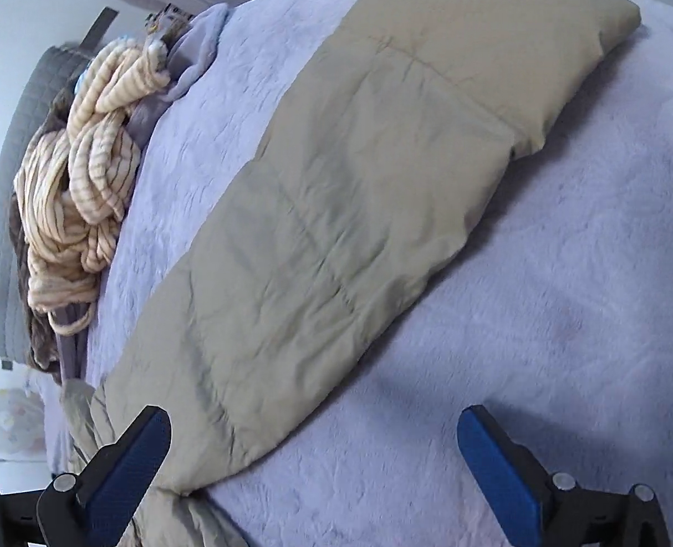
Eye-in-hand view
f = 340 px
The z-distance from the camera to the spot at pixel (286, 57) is 235 mm.
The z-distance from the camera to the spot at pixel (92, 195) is 440 mm.
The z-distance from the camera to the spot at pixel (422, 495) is 116 mm.
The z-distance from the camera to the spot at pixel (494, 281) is 121 mm.
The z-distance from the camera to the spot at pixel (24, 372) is 1253 mm.
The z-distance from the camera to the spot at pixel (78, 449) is 363 mm.
